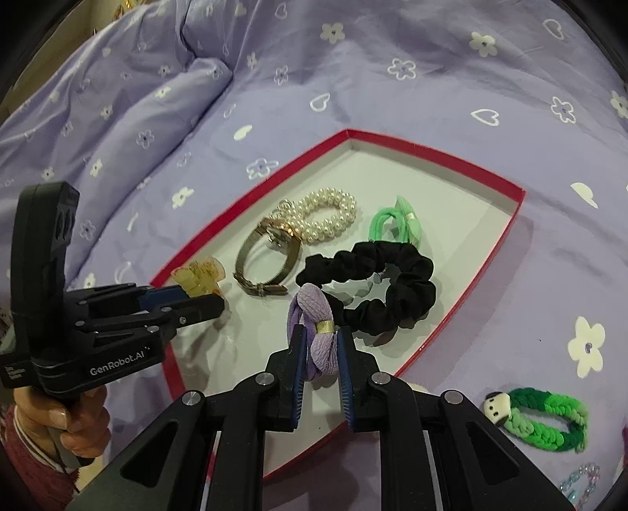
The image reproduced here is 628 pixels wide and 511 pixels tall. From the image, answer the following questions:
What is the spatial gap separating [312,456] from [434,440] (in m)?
0.08

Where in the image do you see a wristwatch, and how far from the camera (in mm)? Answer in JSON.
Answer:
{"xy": [267, 260], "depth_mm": 203}

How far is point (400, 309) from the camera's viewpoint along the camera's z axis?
4.93 inches

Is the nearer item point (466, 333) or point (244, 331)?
point (466, 333)

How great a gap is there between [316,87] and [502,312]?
39.6cm

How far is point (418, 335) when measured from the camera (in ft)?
0.43

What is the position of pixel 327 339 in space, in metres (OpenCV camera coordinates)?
(0.004, 0.034, 0.116)

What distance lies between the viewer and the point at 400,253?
0.14 m

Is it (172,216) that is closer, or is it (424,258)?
(424,258)

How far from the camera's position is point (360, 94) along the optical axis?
0.880 feet

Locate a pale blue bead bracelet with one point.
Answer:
(577, 482)

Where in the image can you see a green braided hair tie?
(546,423)

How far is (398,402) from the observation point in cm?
6.3

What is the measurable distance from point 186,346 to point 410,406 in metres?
0.18

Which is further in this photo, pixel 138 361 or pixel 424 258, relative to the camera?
pixel 424 258

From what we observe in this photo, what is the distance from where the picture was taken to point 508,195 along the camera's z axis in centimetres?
14.2

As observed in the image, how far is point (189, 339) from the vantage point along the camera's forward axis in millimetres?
181

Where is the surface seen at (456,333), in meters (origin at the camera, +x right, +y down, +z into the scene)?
(0.081, 0.038, 0.122)

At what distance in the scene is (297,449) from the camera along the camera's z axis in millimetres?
112

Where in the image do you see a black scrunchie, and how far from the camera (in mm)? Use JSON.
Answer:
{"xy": [377, 291], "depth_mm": 156}

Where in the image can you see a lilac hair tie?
(316,330)

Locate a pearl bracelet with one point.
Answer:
(326, 214)

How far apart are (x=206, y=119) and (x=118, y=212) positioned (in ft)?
0.98
